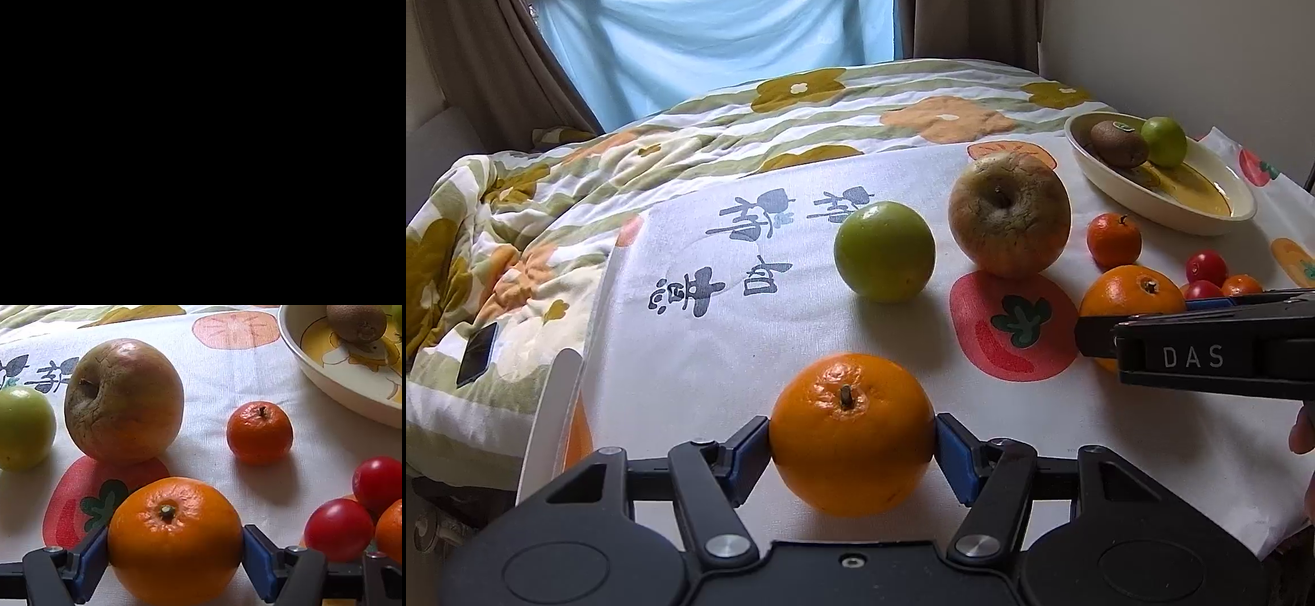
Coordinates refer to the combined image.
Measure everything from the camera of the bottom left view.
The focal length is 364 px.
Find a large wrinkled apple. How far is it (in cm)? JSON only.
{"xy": [125, 401], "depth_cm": 18.1}
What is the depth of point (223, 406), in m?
0.25
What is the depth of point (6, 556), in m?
0.19
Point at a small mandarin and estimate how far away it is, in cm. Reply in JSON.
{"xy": [260, 433], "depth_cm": 19.4}
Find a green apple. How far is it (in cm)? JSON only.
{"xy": [17, 428], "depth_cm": 21.2}
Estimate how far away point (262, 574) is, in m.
0.10
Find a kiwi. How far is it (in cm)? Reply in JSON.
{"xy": [357, 316], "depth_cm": 24.7}
